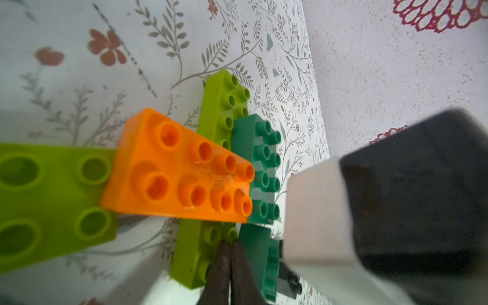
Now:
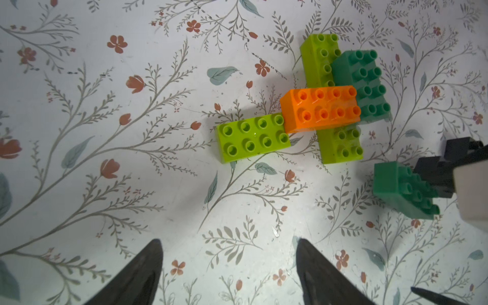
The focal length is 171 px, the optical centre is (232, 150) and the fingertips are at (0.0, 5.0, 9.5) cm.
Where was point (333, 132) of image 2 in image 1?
[202, 224]
